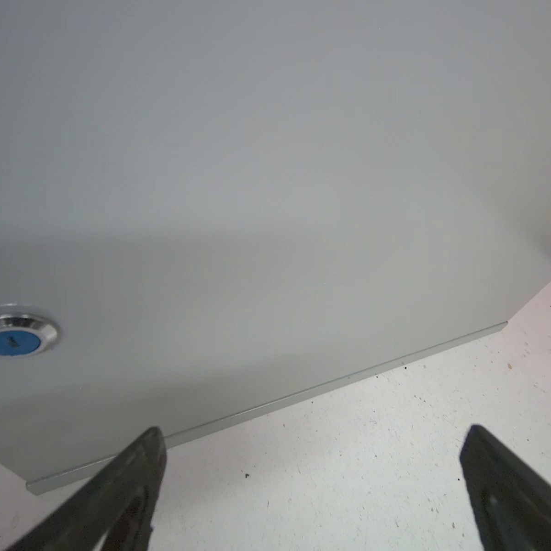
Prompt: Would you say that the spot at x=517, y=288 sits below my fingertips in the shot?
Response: No.

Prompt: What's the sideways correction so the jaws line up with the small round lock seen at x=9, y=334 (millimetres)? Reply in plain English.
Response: The arm's lateral step to align the jaws with the small round lock seen at x=9, y=334 is 113 millimetres left.

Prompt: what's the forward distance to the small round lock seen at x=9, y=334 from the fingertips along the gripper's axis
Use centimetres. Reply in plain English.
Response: Looking down the gripper's axis, the fingertips are behind the small round lock seen at x=9, y=334 by 3.3 centimetres.

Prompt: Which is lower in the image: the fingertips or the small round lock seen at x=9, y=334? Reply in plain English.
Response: In the image, the fingertips appear lower than the small round lock seen at x=9, y=334.

